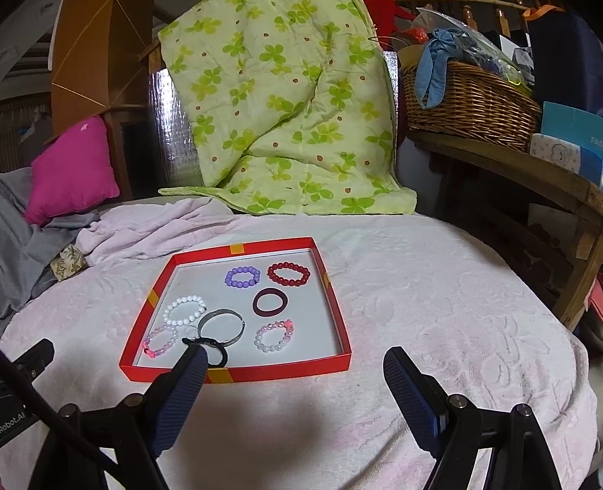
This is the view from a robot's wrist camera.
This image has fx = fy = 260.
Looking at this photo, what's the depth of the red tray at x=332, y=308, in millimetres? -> 320 mm from the camera.
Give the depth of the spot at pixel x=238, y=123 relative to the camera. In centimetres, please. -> Somewhere near 81.5 cm.
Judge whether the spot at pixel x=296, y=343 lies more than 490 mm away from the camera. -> no
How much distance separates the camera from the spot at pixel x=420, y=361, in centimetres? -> The camera is 25.4 cm from the spot at pixel x=420, y=361.
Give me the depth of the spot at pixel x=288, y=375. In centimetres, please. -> It's 23.8 cm away.
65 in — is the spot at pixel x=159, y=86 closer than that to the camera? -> yes
